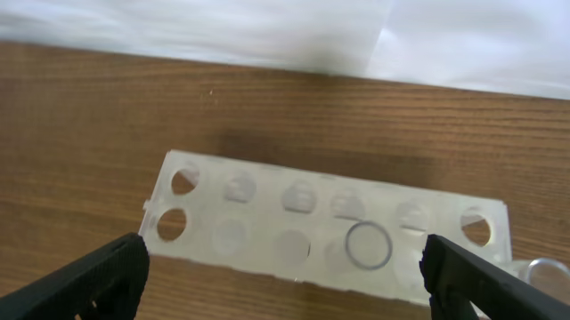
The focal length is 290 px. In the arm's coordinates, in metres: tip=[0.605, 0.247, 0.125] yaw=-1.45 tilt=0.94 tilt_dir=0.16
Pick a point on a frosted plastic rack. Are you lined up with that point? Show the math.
Frosted plastic rack: at (268, 218)
Where the gripper would land if lowered vertically: (288, 267)
Error right in the image ≈ -0.011 m
Error up in the image ≈ 0.024 m
Image right, in the arm's axes = (cos(yaw), sin(yaw)) = (cos(-1.45), sin(-1.45)) = (0.121, -0.993)
Image up, in the arm's axes = (-sin(yaw), cos(yaw)) = (0.993, 0.121)
Move = error right × image right + error up × image up = -0.011 × (0.121, -0.993) + 0.024 × (0.993, 0.121) = (0.023, 0.014) m
New position = tip + move = (0.605, 0.247) + (0.023, 0.014) = (0.628, 0.261) m
Length of the move = √(0.023² + 0.014²) = 0.027 m
Lined up (within 0.02 m)? 0.027 ≥ 0.02, so no
